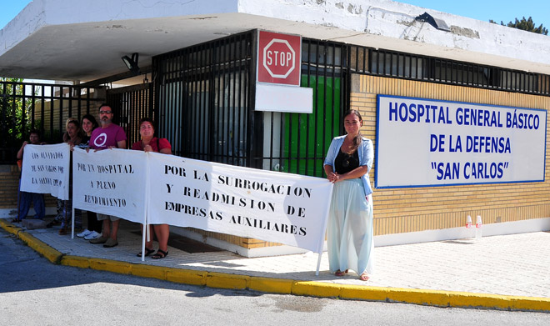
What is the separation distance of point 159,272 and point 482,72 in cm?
706

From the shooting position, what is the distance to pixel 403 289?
6.21 meters

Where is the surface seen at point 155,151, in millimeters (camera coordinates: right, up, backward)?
(-1551, 151, -7602)

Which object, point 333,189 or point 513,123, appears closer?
point 333,189

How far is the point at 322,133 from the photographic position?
8711mm

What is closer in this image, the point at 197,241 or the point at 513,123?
the point at 197,241

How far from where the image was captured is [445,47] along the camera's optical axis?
29.6ft

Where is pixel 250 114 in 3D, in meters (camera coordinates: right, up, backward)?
(-0.33, 0.65, -7.94)

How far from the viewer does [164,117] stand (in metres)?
10.3

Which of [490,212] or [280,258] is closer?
[280,258]

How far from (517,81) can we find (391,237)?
441 centimetres

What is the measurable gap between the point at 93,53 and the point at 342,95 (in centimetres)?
447

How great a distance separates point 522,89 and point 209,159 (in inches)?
254

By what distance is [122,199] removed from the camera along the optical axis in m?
7.62

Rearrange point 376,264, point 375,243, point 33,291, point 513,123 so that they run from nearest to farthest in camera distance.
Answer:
1. point 33,291
2. point 376,264
3. point 375,243
4. point 513,123

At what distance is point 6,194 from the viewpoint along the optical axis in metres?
11.3

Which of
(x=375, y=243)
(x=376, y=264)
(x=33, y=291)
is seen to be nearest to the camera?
(x=33, y=291)

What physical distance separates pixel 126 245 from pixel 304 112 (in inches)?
125

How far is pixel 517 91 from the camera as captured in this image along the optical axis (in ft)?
36.8

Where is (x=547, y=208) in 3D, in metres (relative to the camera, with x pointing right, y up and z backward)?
(5.54, -0.93, -11.90)

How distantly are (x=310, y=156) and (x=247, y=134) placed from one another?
113cm

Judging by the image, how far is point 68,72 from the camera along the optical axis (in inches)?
503

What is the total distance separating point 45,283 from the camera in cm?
640
